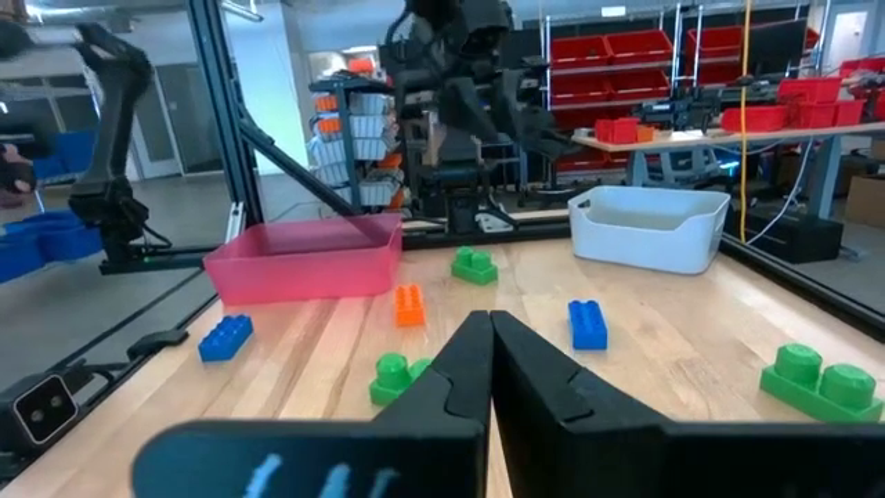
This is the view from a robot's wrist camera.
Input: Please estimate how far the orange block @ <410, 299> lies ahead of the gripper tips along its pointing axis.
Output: About 0.375 m, forward only.
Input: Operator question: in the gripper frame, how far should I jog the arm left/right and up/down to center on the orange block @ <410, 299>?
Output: To center the orange block @ <410, 299> on the tool axis, the gripper moves 0.052 m to the left and 0.182 m down.
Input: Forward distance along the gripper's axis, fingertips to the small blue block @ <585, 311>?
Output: I'd say 0.311 m.
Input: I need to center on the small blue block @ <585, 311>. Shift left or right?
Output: right
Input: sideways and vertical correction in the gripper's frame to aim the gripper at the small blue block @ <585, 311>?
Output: Shift 0.133 m to the right and 0.164 m down.
